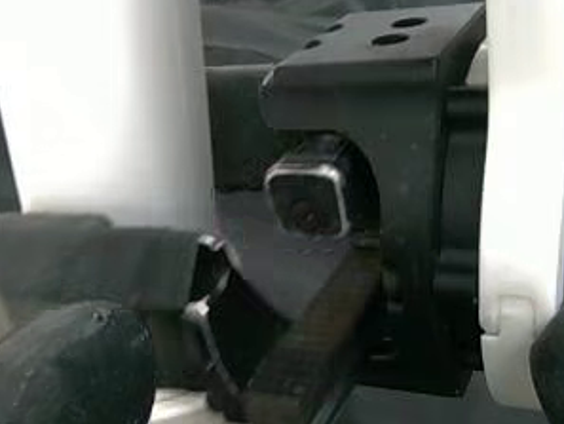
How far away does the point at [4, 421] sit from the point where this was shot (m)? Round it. Approx. 0.07 metres
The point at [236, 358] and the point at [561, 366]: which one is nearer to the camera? The point at [561, 366]
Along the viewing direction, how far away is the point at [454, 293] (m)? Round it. Approx. 0.11 metres
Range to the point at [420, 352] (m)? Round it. Approx. 0.12 metres
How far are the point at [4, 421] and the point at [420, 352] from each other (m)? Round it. Approx. 0.07 metres
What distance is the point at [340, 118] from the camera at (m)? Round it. Approx. 0.11 metres
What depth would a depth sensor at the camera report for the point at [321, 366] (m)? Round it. Approx. 0.11 metres
